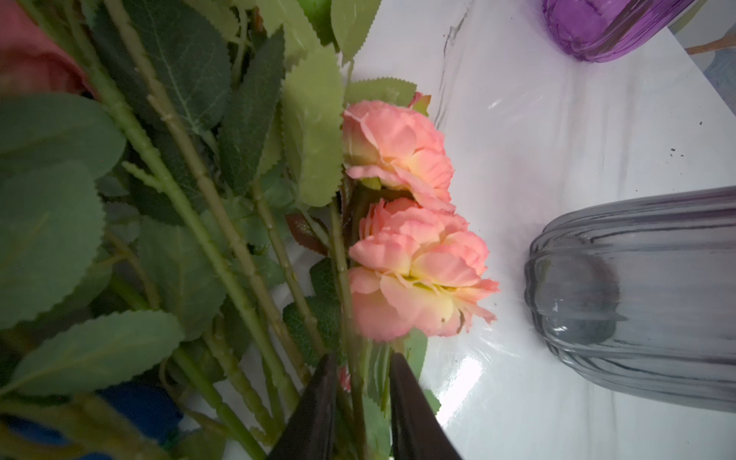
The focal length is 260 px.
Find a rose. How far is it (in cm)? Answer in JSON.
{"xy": [418, 285], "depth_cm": 9.4}
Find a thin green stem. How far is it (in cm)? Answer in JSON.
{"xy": [197, 379], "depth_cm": 10.2}
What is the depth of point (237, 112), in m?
0.09
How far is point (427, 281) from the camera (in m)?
0.09
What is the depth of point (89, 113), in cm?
8.6
